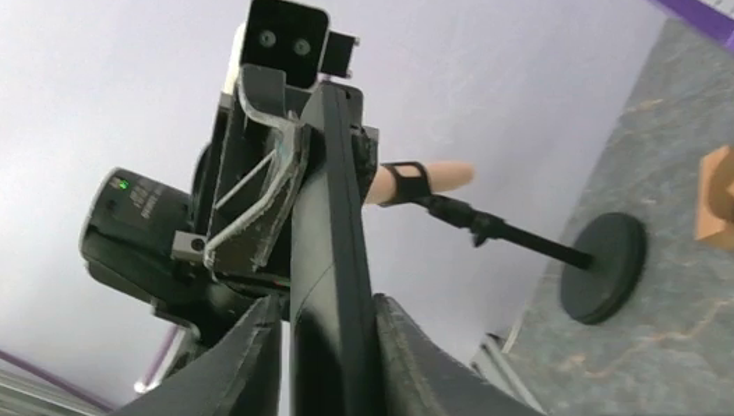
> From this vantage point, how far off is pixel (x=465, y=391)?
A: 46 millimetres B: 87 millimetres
B
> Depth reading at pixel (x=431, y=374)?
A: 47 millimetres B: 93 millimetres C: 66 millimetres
B
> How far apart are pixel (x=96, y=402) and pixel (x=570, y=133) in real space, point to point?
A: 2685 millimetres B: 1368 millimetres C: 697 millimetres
C
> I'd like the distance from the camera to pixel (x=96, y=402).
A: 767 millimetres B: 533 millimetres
A
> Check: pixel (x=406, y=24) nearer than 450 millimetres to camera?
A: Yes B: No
B
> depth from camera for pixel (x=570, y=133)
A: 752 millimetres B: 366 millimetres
A
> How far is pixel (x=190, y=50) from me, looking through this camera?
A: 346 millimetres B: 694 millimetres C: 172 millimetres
B
